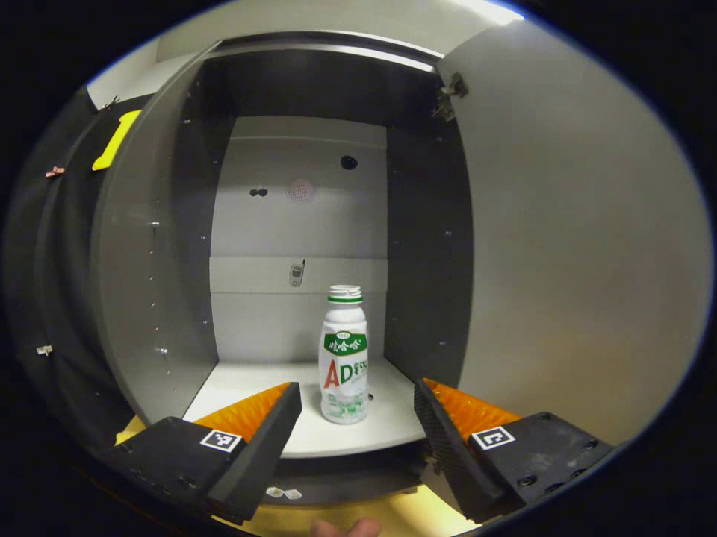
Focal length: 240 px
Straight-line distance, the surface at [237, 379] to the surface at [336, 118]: 26.5 inches.
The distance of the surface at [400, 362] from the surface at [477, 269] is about 11.0 inches.
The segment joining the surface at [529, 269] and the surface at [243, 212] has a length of 18.3 inches.
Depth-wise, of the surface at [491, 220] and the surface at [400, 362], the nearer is the surface at [491, 220].
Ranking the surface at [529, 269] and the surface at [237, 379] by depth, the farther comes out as the surface at [237, 379].
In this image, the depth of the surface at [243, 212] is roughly 16.4 inches.
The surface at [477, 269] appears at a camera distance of 9.2 inches.
